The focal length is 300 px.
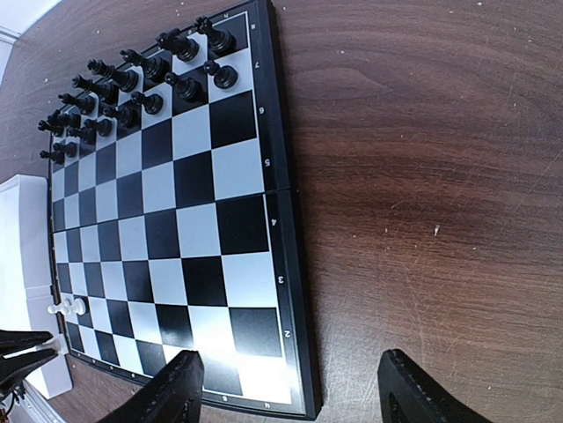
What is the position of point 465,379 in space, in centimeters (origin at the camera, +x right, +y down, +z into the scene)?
(10.7, 10.1, 13.5)

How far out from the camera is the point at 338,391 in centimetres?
16.2

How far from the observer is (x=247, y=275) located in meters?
0.17

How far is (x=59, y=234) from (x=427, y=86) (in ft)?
1.13

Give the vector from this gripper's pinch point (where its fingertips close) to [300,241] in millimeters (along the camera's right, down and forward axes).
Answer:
(6, -37, 72)

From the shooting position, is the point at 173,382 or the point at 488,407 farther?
the point at 488,407

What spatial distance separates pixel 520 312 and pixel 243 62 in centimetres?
22.5

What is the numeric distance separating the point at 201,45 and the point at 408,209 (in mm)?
175

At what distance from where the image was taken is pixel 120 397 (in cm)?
23.6

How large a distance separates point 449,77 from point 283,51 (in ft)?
0.35

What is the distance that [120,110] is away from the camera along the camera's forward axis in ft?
0.66

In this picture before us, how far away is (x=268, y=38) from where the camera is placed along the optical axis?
168 millimetres

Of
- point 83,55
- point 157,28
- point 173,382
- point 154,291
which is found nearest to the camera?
point 173,382

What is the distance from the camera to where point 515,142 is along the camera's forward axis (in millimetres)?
131

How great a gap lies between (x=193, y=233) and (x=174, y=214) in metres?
0.02

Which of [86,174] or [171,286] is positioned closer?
[171,286]

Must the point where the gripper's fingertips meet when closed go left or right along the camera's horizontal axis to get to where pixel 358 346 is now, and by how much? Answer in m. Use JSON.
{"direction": "right", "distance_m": 0.041}

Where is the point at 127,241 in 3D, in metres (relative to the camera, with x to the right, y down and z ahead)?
(-0.119, 0.024, 0.203)

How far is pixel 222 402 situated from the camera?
6.79 inches

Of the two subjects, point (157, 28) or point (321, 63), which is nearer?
point (321, 63)

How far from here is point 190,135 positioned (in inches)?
7.26

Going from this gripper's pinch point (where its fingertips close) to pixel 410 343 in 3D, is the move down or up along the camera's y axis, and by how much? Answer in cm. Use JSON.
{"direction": "down", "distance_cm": 2.2}

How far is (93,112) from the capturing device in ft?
0.75

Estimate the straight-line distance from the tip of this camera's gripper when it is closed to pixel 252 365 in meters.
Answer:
0.09

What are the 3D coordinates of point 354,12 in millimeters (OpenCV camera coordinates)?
(45, -129, 164)

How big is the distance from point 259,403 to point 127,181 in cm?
18.2

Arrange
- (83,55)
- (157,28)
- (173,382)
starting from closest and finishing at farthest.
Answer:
1. (173,382)
2. (157,28)
3. (83,55)
